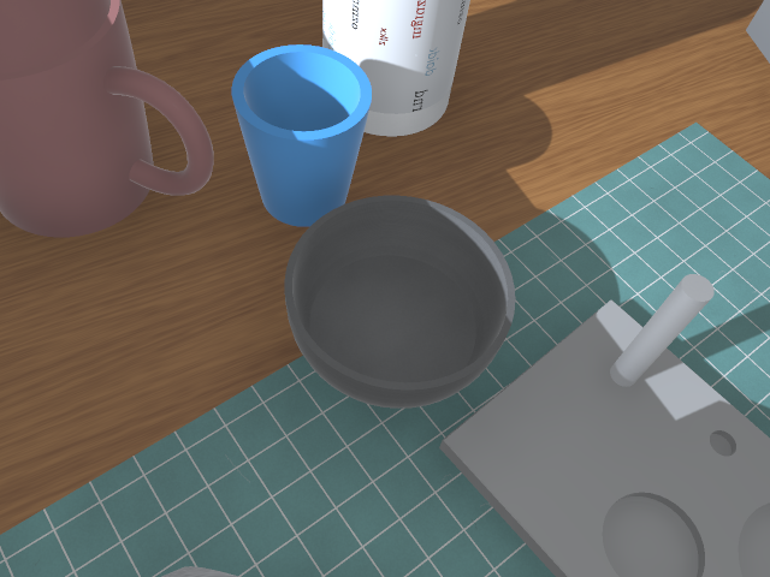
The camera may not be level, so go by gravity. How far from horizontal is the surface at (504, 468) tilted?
0 deg
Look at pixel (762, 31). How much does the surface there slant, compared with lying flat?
90 deg
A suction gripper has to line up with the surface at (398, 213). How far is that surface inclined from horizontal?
87 deg
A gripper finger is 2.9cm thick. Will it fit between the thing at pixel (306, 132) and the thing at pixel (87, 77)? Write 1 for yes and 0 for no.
0
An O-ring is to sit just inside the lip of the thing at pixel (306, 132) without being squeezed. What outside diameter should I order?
4.5cm
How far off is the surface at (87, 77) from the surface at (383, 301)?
13.6cm
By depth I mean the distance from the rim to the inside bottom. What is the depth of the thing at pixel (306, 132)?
5.8cm
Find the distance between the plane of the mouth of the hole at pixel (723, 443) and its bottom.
0.4cm
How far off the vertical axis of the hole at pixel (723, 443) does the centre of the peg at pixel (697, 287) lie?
4.3cm
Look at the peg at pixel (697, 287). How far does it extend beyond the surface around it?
6.3cm
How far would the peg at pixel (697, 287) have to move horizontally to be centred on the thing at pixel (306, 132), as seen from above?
16.0cm
